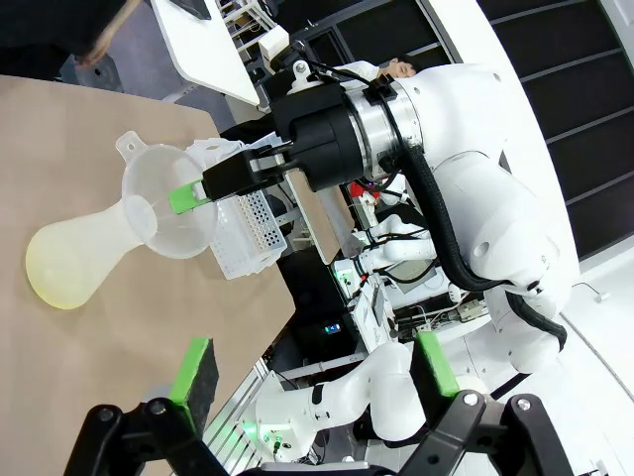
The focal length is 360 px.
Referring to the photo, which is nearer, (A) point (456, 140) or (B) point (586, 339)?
(A) point (456, 140)

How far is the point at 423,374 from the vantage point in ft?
0.419

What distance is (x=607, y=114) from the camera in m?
3.758

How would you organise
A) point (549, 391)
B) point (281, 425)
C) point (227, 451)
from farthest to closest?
point (549, 391), point (281, 425), point (227, 451)

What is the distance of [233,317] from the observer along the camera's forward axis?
67.1 cm

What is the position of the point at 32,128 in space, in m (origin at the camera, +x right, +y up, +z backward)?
(-0.386, 0.158, -0.359)

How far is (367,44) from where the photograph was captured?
433.1 cm

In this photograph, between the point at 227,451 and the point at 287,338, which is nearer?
the point at 227,451

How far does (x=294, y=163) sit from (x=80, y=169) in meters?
0.359

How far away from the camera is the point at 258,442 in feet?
2.482

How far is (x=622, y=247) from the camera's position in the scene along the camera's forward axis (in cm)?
423.1

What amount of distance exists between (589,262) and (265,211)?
5.676 metres

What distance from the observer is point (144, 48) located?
7.720ft

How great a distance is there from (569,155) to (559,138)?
0.983 ft

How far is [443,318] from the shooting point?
4.425 m

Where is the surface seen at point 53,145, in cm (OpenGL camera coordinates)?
(-36.7, 13.9, -39.3)

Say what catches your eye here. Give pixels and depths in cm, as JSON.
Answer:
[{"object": "flask", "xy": [85, 260], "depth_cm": 31.2}]

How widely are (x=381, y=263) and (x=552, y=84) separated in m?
4.252
